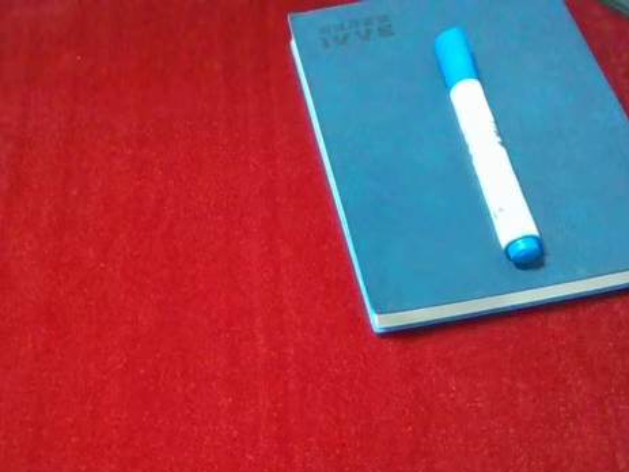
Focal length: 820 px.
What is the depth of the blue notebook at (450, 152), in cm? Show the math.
True span ≈ 15.4 cm
Endpoints: (327, 176), (627, 119)
Span in pixels = √((627 - 327)² + (176 - 119)²) = 305 px
Depth = focal length × true span / span in pixels = 820 × 15.4 / 305 = 41.4 cm
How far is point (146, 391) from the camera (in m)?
0.379
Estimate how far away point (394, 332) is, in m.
0.386
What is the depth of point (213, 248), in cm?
41.6
